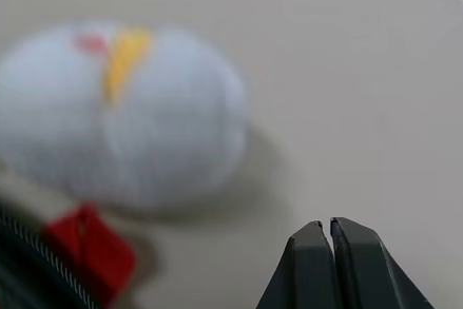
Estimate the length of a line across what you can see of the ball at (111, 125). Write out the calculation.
Actual span ≈ 5.5 cm
Edge pixels: (102, 204), (123, 25)
Span in the image = √((123 − 102)² + (204 − 25)²) = 180 px
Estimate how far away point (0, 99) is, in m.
0.110
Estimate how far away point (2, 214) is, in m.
0.117
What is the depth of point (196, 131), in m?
0.122
